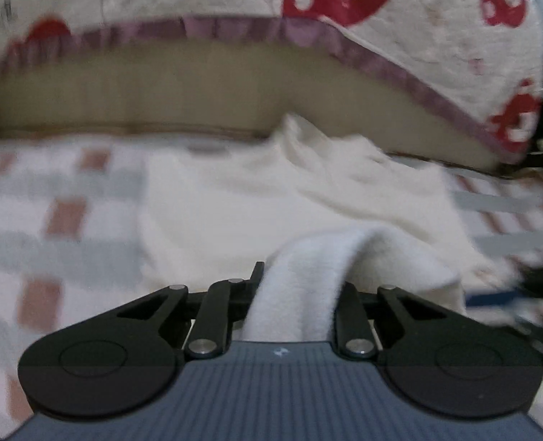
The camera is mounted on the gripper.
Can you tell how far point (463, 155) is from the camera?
53 centimetres, roughly.
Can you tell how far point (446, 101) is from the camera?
41 centimetres, roughly.
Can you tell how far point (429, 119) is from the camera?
46 centimetres, roughly.
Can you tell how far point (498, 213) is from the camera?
52 centimetres, roughly.
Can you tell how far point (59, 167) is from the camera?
36 centimetres, roughly.
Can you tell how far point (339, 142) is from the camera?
45 centimetres, roughly.
